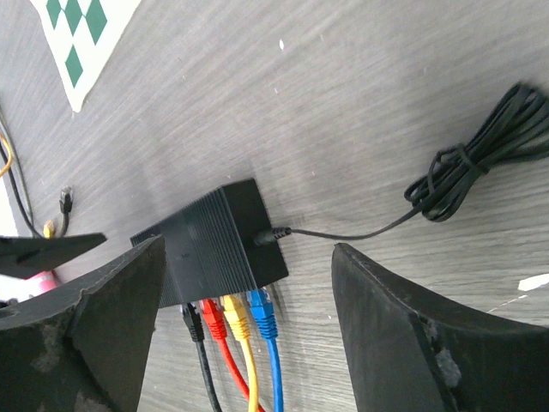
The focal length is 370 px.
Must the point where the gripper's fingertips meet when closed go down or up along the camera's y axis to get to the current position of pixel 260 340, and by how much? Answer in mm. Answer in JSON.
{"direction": "down", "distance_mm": 79}

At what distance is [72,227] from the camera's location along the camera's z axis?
18.91 inches

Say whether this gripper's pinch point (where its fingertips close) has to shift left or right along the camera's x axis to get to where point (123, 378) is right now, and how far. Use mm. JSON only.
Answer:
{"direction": "left", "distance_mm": 31}

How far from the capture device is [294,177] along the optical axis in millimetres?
217

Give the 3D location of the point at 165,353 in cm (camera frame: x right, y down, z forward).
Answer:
(-11.2, 15.0, 36.9)

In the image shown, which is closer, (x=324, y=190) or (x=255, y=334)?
(x=324, y=190)

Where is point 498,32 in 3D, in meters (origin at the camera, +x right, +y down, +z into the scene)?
(0.082, -0.064, 0.141)

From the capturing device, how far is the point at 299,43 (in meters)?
0.197

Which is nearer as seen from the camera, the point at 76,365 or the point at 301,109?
the point at 76,365

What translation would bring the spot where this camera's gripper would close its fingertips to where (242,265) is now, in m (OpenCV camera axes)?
(-0.007, 0.018, 0.072)

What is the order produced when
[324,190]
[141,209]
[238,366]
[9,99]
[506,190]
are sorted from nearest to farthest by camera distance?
[506,190] → [324,190] → [238,366] → [141,209] → [9,99]

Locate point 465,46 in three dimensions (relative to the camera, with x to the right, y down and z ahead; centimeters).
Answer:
(7.4, -6.2, 14.9)

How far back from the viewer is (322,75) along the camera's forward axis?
0.192 meters

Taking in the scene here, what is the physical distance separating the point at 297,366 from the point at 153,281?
0.149 metres

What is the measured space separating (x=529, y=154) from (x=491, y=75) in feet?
0.111

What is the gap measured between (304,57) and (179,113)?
0.119 metres

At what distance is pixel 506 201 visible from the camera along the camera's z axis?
0.490ft

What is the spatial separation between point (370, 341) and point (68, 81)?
1.413 feet

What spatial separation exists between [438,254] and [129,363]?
0.444ft

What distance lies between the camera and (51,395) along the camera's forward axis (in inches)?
2.59

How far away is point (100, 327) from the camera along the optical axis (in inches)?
3.43

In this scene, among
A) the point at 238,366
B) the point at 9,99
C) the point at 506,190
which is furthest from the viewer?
the point at 9,99

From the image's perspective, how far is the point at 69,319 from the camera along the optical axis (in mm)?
73

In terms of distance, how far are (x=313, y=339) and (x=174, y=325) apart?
0.167 m

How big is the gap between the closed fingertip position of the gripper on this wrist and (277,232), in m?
0.063

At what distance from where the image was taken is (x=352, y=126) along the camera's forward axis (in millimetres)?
187

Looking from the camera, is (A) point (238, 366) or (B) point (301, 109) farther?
(A) point (238, 366)
